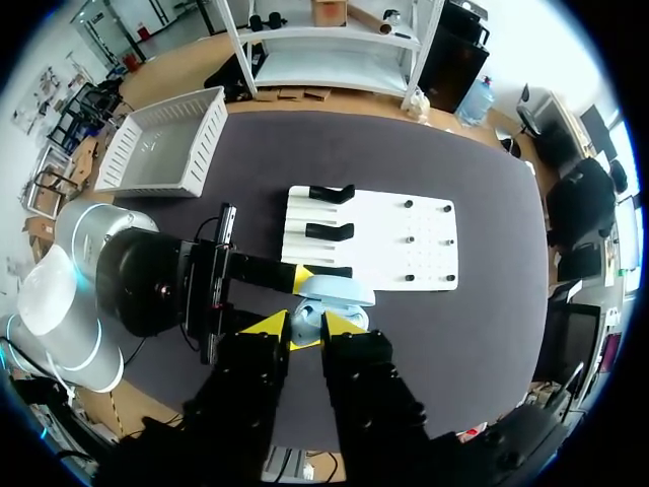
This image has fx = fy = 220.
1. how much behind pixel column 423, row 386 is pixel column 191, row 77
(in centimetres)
124.9 cm
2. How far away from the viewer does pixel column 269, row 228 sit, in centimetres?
34.0 cm
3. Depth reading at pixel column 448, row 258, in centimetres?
30.9 cm
